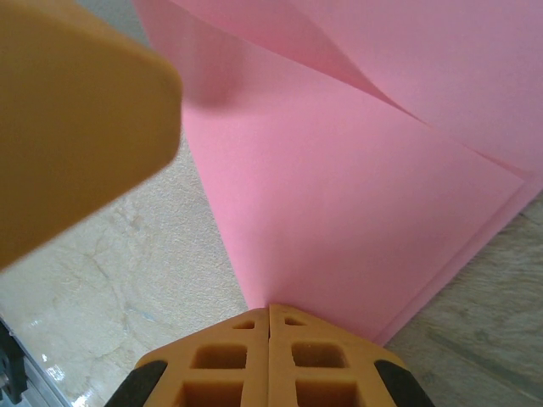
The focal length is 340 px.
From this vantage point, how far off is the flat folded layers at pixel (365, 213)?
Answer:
6.8 cm
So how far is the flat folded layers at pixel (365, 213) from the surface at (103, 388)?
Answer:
19.2 cm
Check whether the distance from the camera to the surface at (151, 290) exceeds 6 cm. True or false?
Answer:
true
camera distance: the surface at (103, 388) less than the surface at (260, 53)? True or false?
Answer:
false
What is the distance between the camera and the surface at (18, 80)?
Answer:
3.0 cm
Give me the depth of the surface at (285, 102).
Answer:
7.2 cm
